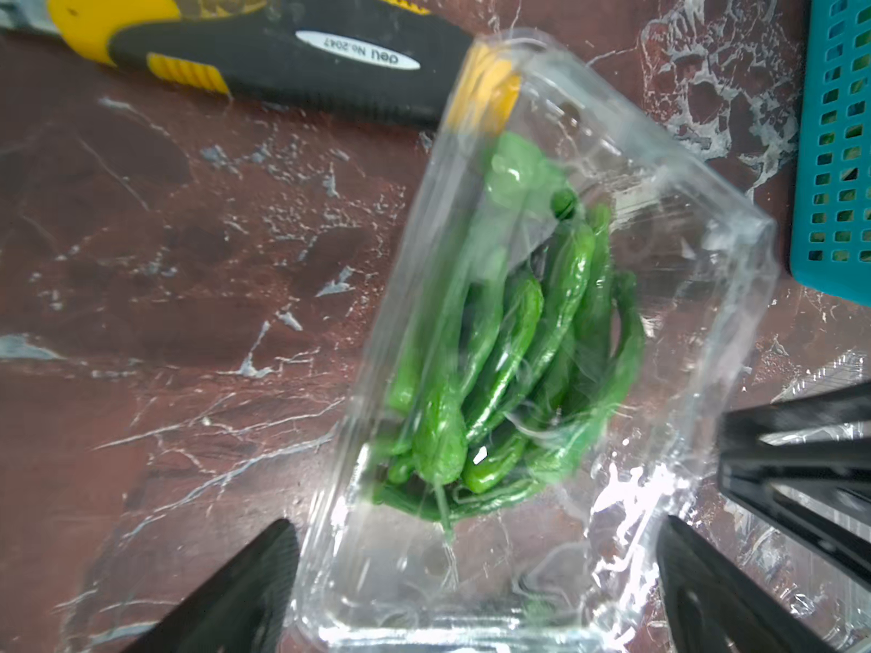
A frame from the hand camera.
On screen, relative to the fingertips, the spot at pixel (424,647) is lower.
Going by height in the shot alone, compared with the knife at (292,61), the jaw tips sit lower.
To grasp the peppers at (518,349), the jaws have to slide right.
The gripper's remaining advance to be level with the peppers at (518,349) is 5.3 centimeters.
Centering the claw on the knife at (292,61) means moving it 5.6 centimeters to the left and 10.5 centimeters up.
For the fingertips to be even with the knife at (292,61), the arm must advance 7.3 centimeters.
